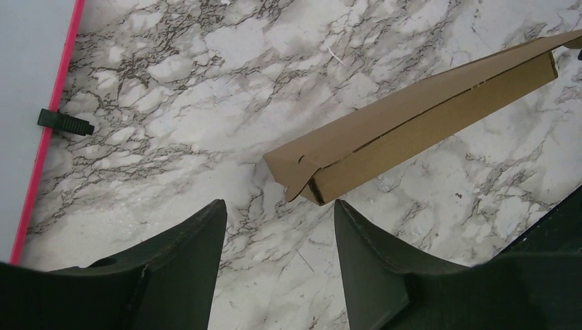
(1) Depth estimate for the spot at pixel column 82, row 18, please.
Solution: 25.8 cm
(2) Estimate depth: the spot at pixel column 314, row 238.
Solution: 30.8 cm
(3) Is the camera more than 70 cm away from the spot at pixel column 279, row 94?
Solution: No
